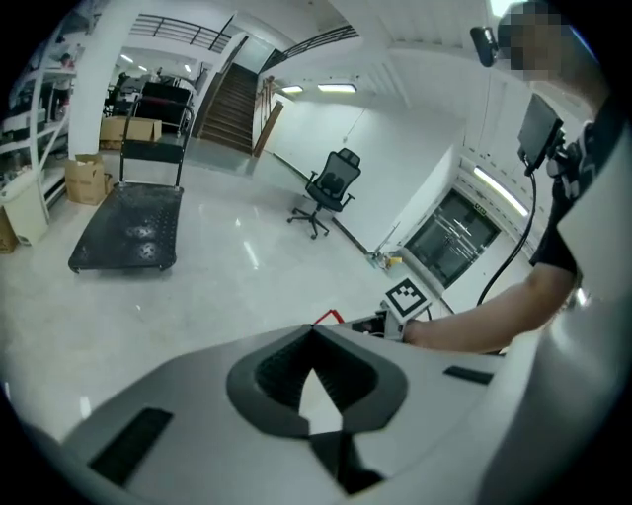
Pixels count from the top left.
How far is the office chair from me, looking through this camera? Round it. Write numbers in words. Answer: Two hundred four centimetres
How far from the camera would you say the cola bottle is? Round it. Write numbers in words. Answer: Cola bottle not visible
